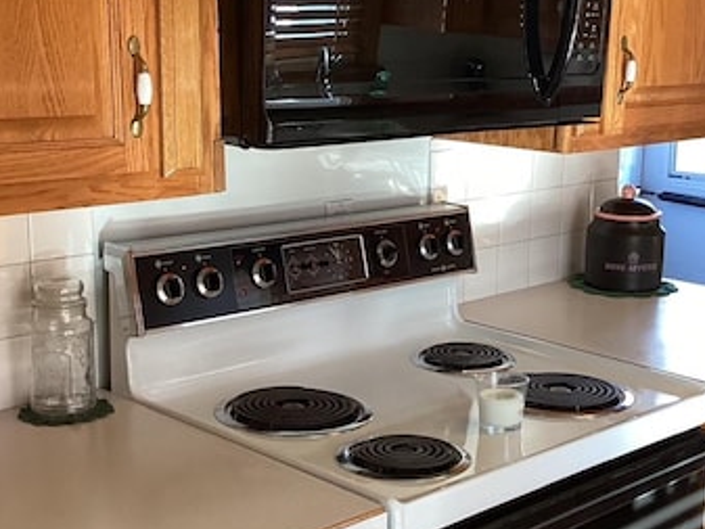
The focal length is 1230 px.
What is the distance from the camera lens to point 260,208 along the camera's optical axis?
6.74 ft

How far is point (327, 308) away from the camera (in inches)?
84.0

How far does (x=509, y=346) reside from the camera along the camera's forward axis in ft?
7.36

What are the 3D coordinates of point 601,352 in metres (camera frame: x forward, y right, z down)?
(2.17, 0.44, 0.16)

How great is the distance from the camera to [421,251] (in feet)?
7.27

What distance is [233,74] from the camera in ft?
5.40

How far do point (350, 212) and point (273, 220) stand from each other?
0.58 ft

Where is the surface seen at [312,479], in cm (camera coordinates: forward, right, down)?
(159, -5, 28)

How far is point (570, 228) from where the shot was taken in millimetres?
2721

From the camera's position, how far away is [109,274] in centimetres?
187

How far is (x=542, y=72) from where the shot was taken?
1.97 m

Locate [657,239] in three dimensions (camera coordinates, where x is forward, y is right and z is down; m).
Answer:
(2.58, 0.64, -0.05)

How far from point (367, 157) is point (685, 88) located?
0.64m

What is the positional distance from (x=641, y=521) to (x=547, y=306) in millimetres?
697

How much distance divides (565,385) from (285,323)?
0.48m

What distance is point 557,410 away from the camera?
187cm

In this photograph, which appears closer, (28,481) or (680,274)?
(28,481)

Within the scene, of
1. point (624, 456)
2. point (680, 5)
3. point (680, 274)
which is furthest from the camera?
point (680, 274)

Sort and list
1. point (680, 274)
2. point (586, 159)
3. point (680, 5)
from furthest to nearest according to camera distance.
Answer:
point (680, 274), point (586, 159), point (680, 5)

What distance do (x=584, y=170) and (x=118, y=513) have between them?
61.2 inches

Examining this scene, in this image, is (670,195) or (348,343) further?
(670,195)

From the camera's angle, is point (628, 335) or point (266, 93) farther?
point (628, 335)

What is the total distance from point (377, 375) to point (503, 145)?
1.69 ft
